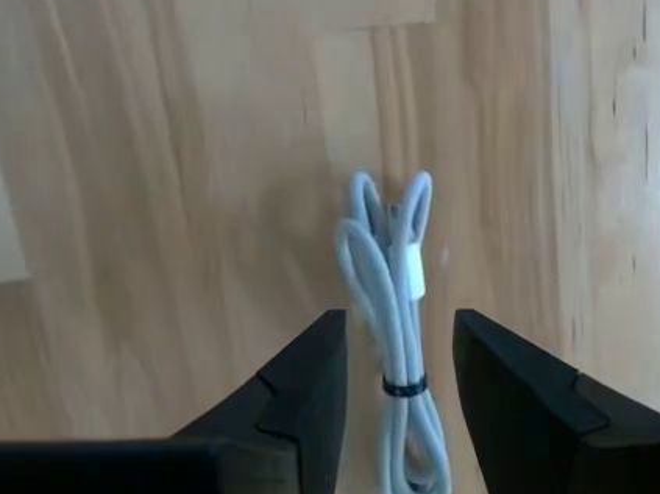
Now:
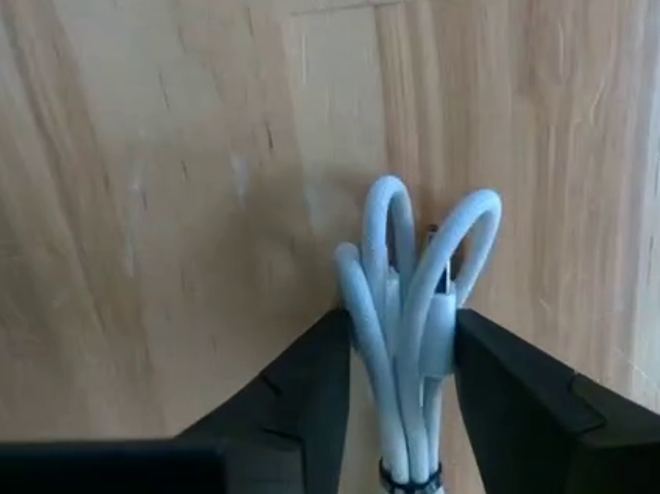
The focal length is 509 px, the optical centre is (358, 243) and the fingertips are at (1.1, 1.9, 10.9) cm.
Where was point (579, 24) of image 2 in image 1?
[499, 43]
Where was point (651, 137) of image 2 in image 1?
[553, 118]
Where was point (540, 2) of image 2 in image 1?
[472, 27]
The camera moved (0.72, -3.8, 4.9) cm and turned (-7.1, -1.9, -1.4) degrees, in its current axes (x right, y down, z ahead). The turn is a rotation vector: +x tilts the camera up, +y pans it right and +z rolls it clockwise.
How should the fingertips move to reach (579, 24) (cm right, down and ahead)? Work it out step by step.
In image 1: (499, 43)
Lens distortion: small
With the camera's turn undone = (499, 43) rotated by (7.1, 1.9, 1.4) degrees = (532, -32)
Shift in y = -32 - 24 = -56 px
Pixels from centre = -32 - 243 = -275 px
Depth = (focal length * move down - pixels from centre * move ahead) / shift = (509 * (-3.8) - (-275) * 4.9) / (-56) = (-1934.2 - (-1347.5)) / (-56) = -586.7 / (-56) = 10.5 cm
Right of the camera = (x - centre x) * depth / focal length = (579 - 358) * 10.5 / 509 = 4.6 cm
Down from the camera = (y - centre y) * depth / focal length = (24 - 243) * 10.5 / 509 = -4.5 cm
Offset = (right, down, depth) - fingertips = (4.6, -4.5, 10.5) - (1.1, 1.9, 10.9) = (3.5, -6.4, -0.4) cm
If I closed now, would that point be between the fingertips? no
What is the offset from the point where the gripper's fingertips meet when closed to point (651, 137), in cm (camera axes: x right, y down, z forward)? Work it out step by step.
In image 1: (553, 118)
Lens distortion: small
With the camera's turn undone = (553, 118) rotated by (7.1, 1.9, 1.4) degrees = (585, 52)
Shift in y = 52 - 137 = -85 px
Pixels from centre = 52 - 243 = -191 px
Depth = (focal length * move down - pixels from centre * move ahead) / shift = (509 * (-3.8) - (-191) * 4.9) / (-85) = (-1934.2 - (-935.9)) / (-85) = -998.3 / (-85) = 11.7 cm
Right of the camera = (x - centre x) * depth / focal length = (651 - 358) * 11.7 / 509 = 6.7 cm
Down from the camera = (y - centre y) * depth / focal length = (137 - 243) * 11.7 / 509 = -2.4 cm
Offset = (right, down, depth) - fingertips = (6.7, -2.4, 11.7) - (1.1, 1.9, 10.9) = (5.6, -4.3, 0.8) cm
If I closed now, would that point be between the fingertips? no
